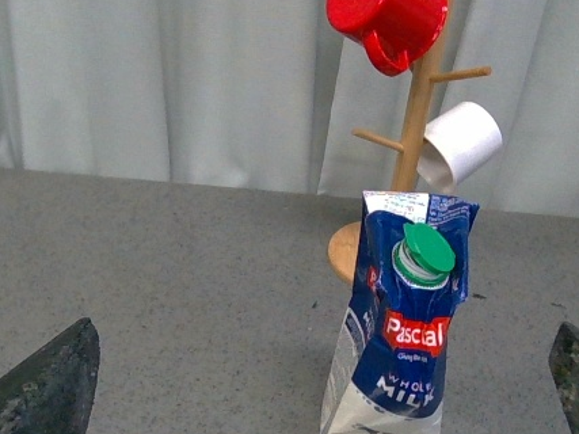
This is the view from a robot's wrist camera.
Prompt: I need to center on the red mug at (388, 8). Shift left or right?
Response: Right.

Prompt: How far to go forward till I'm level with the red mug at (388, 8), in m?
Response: 0.351 m.

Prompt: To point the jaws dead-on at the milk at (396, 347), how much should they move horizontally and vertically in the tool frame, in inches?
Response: 2.2 in to the right, 4.6 in down.

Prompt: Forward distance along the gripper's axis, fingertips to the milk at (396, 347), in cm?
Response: 13.6 cm.

